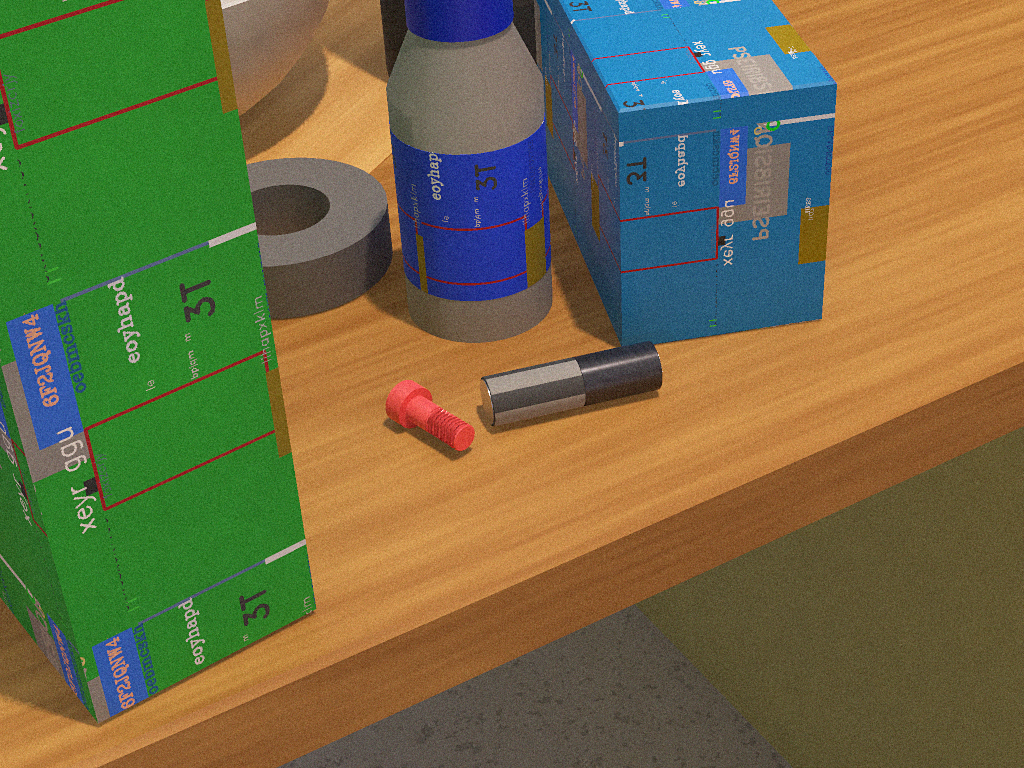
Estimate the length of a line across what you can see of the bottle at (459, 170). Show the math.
True span ≈ 4.4 cm
Edges: (394, 174), (546, 166)
Apparent span = √((546 − 394)² + (174 − 166)²) = 152 px
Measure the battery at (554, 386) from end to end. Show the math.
True span ≈ 5.1 cm
Edges: (482, 402), (660, 364)
Apparent span = √((660 − 482)² + (402 − 364)²) = 182 px
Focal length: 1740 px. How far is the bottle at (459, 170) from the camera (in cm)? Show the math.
Depth = focal length × true span ÷ apparent span = 1740 × 4.4 ÷ 152 = 50.4 cm
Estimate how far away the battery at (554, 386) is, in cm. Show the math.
Depth = focal length × true span ÷ apparent span = 1740 × 5.1 ÷ 182 = 48.8 cm
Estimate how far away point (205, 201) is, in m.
0.355
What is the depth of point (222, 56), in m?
0.342
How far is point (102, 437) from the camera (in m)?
0.366
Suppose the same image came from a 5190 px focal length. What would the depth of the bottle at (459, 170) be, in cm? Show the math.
Depth = focal length × true span ÷ apparent span = 5190 × 4.4 ÷ 152 = 150.2 cm
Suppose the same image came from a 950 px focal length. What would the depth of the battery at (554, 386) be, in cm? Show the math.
Depth = focal length × true span ÷ apparent span = 950 × 5.1 ÷ 182 = 26.6 cm
